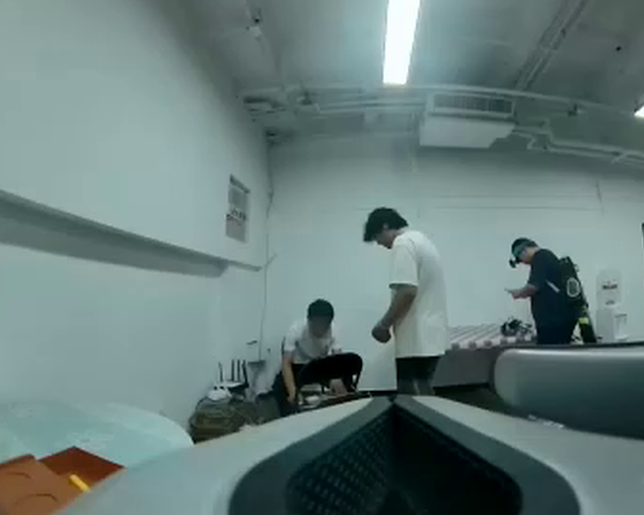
What's the distance from my viewpoint to the spot at pixel (345,173)?
1. 6.53 metres 2. 3.61 metres 3. 11.83 metres
2
Which is closer to where the photo was taken from, the spot at pixel (232,157) or the spot at pixel (173,96)?
1. the spot at pixel (232,157) 2. the spot at pixel (173,96)
2
Let me check the distance from the spot at pixel (161,351) to the spot at pixel (468,295).
1. 3.15 metres 2. 1.79 metres
1
Work out how far the spot at pixel (161,351) is from the camera's viewpoint.
1. 3.60 metres 2. 1.95 metres
2
Compared with the spot at pixel (234,221), is the spot at pixel (342,20) closer to the camera?
1. No 2. Yes
2
How far from the camera would you say the spot at pixel (468,295) is?
1. 12.79 metres 2. 3.15 metres 3. 6.35 metres 4. 25.77 metres
2
Give an estimate of the distance between the spot at pixel (342,20) and the spot at pixel (234,221).
1. 2.06 metres 2. 4.31 metres 3. 9.02 metres 4. 18.88 metres
1
